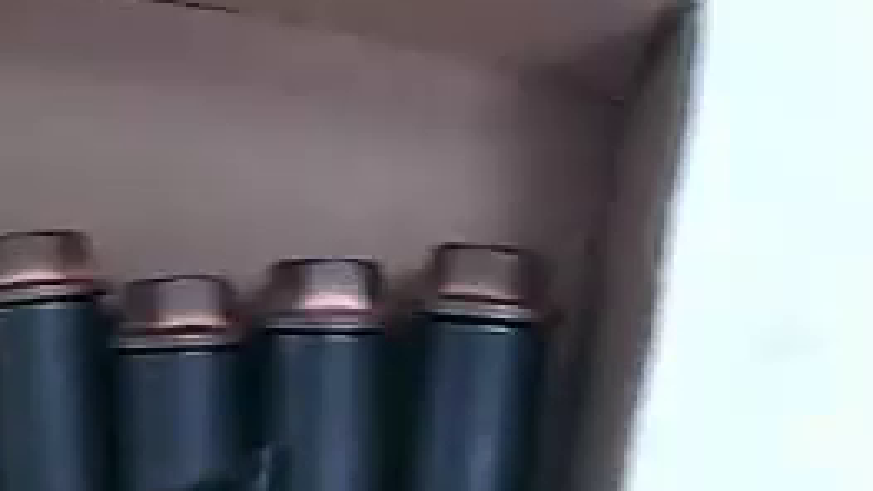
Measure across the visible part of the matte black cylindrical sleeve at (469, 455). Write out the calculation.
Real span ~ 1.5 cm
Endpoints: (413, 451), (529, 461)
Span in the image = sqrt((529 - 413)**2 + (461 - 451)**2) = 116 px
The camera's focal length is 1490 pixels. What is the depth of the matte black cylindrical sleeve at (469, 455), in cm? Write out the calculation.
Depth = focal length * real span / span in the image = 1490 * 1.5 / 116 = 19.3 cm
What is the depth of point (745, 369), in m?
0.205
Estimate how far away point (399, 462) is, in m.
0.198
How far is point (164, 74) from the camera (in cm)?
20.9
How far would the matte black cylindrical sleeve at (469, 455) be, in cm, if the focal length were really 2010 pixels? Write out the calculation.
Depth = focal length * real span / span in the image = 2010 * 1.5 / 116 = 26.0 cm
